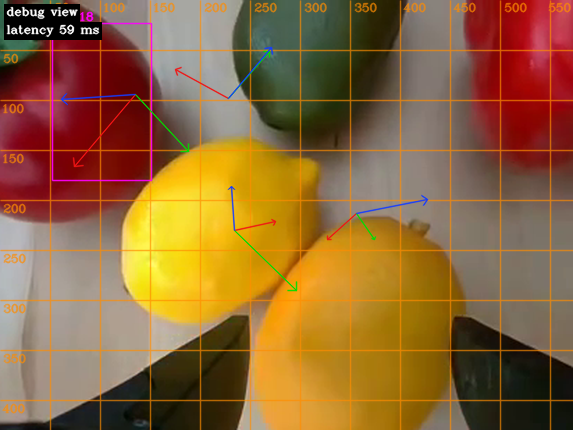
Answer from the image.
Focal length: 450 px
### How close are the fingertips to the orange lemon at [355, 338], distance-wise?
4 mm

